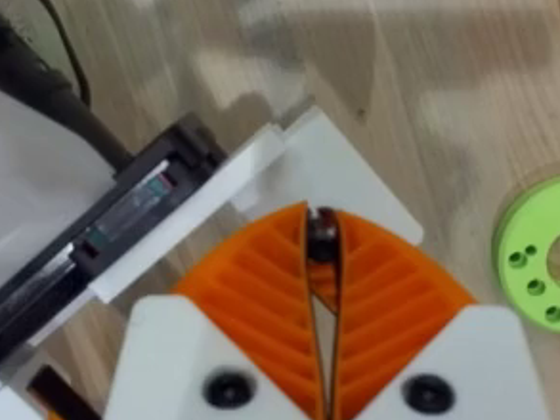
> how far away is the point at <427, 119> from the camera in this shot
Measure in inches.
Roughly 16 inches
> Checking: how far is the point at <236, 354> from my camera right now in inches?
Roughly 5 inches
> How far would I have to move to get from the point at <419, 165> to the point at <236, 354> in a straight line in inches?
Roughly 12 inches
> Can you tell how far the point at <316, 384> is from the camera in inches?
Roughly 5 inches
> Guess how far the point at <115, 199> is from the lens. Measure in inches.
Roughly 8 inches
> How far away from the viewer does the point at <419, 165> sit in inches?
Roughly 16 inches
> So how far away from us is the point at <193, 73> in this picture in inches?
Roughly 16 inches
